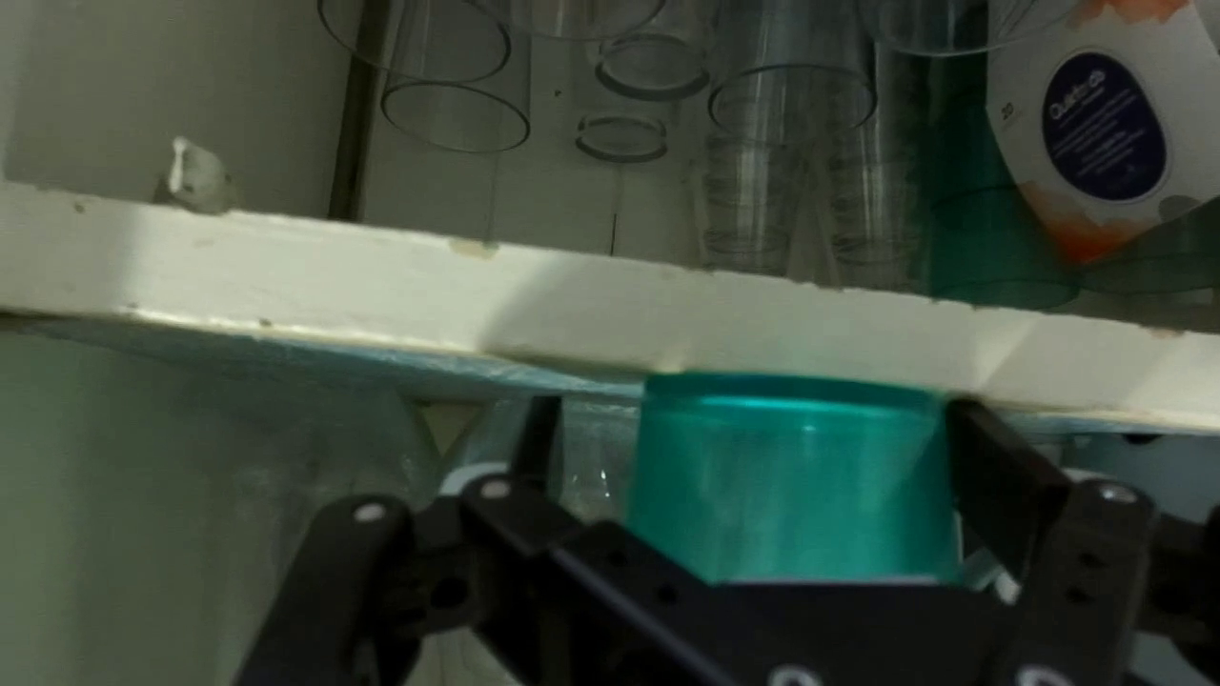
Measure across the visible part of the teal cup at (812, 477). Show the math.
Actual size ≈ 6.8 cm
Edges: (632, 477), (949, 477)
Apparent size = 949 − 632 = 317 px
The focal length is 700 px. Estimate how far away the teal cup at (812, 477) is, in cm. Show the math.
Depth = focal length × actual size ÷ apparent size = 700 × 6.8 ÷ 317 = 15.0 cm
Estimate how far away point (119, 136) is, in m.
0.166
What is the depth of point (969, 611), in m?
0.090
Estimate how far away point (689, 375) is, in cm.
14.3
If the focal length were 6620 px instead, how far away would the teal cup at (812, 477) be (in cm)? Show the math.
Depth = focal length × actual size ÷ apparent size = 6620 × 6.8 ÷ 317 = 142.0 cm
